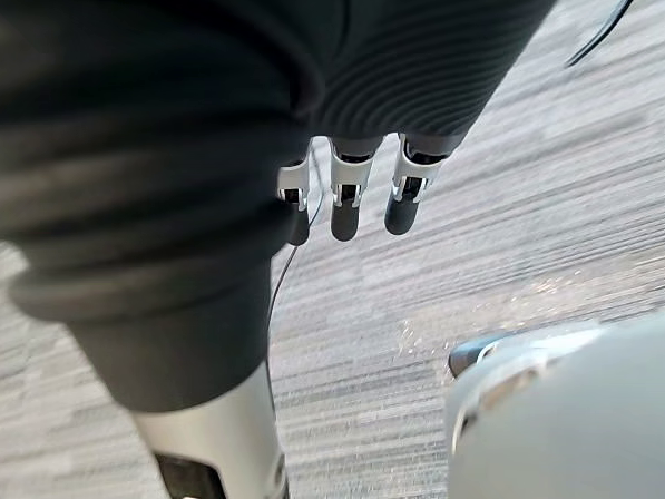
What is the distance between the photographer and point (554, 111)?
1.989 ft

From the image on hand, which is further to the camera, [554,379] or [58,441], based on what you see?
[58,441]

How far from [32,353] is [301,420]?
79.4cm

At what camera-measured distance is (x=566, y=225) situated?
0.555 metres

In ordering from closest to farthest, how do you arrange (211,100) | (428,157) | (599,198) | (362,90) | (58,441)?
(211,100)
(362,90)
(428,157)
(599,198)
(58,441)

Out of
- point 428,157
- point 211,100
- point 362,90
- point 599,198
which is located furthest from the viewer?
point 599,198

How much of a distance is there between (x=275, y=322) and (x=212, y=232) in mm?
623

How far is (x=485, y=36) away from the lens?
6.8 cm

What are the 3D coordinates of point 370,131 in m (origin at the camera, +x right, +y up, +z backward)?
(0.011, 0.033, -0.098)

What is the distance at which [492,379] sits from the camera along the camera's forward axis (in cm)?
17.4

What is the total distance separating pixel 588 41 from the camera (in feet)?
2.018

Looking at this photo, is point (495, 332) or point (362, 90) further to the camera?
point (495, 332)

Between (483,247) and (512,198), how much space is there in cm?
9.7

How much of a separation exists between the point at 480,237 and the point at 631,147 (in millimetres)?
259

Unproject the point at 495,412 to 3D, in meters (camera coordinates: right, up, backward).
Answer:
(0.076, -0.077, -0.158)

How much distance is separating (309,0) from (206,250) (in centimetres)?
3.9

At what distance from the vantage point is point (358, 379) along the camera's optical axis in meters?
0.571

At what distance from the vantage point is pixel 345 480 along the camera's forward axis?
1.743 feet

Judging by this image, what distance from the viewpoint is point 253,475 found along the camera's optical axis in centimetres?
6.6

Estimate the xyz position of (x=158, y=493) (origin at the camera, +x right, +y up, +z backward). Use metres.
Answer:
(-0.348, -0.491, -0.637)

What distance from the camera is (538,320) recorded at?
0.536m

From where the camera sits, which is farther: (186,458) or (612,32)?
(612,32)

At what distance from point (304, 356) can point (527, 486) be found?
50.3cm
